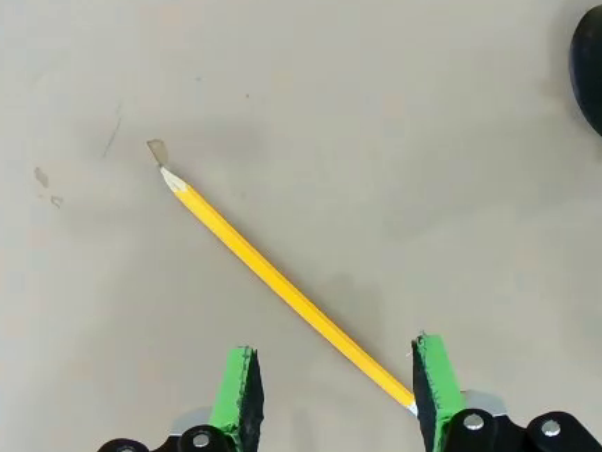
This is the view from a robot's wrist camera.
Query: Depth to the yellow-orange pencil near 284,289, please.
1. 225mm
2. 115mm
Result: 1
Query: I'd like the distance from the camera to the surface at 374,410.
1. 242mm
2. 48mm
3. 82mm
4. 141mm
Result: 1
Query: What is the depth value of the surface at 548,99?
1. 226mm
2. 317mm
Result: 1
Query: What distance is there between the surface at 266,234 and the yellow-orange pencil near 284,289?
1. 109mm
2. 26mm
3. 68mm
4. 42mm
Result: 2
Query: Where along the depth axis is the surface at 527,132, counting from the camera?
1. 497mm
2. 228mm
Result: 2
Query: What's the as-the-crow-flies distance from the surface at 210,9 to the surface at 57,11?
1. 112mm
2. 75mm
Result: 2
